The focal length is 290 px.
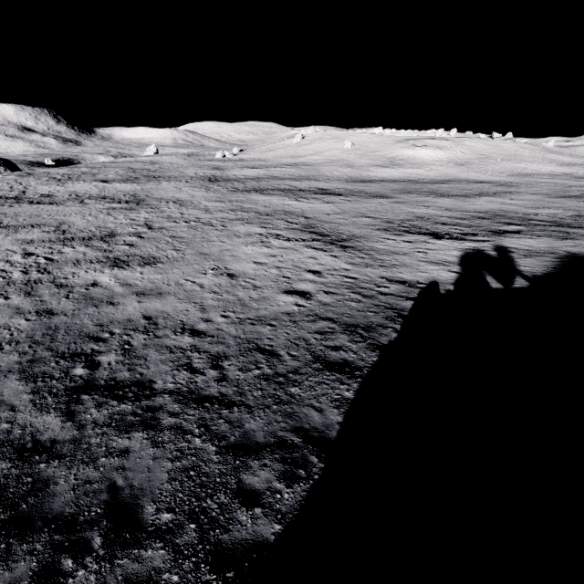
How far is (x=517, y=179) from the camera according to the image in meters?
61.4

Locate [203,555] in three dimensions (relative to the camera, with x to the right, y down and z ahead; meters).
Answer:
(-1.45, 4.29, 4.76)

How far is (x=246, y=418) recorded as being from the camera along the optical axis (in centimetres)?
759

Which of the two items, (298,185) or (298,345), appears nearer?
(298,345)

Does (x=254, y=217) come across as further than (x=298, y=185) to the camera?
No

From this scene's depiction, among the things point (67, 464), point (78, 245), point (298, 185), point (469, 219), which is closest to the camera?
point (67, 464)

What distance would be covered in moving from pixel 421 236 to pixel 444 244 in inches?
90.6

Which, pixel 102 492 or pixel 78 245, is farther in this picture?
pixel 78 245

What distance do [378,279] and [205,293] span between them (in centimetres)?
949

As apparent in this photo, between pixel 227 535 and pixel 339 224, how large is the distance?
25.7 metres

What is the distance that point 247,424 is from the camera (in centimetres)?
738

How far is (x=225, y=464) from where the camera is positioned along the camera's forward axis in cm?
632

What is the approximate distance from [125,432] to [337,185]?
5098 cm

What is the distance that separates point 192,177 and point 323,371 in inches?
2425

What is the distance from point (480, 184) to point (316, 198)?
35.3m

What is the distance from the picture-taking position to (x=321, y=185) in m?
51.4

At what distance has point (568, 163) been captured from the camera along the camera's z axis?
3036 inches

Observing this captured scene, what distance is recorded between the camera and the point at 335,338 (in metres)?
11.1

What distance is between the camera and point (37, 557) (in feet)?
16.1

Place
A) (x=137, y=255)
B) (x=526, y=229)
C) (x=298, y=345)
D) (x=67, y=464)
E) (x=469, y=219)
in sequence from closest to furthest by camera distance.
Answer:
(x=67, y=464) < (x=298, y=345) < (x=137, y=255) < (x=526, y=229) < (x=469, y=219)

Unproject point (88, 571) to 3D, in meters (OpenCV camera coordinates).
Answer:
(-3.26, 4.47, 4.66)

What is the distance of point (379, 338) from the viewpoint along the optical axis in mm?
11070

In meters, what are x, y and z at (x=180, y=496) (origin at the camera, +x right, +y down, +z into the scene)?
(-2.19, 4.01, 5.71)
